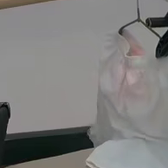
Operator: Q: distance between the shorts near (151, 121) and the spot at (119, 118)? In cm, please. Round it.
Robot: Roughly 8 cm in a straight line.
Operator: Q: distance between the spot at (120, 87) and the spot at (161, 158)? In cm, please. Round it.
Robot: Roughly 17 cm in a straight line.
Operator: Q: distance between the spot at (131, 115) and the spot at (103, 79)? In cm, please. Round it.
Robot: Roughly 10 cm in a straight line.
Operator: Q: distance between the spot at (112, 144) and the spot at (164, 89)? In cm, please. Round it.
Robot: Roughly 15 cm in a straight line.
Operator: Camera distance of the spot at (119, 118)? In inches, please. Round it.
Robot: Estimated at 29 in.
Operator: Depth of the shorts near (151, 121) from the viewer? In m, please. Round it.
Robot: Approximately 0.68 m.
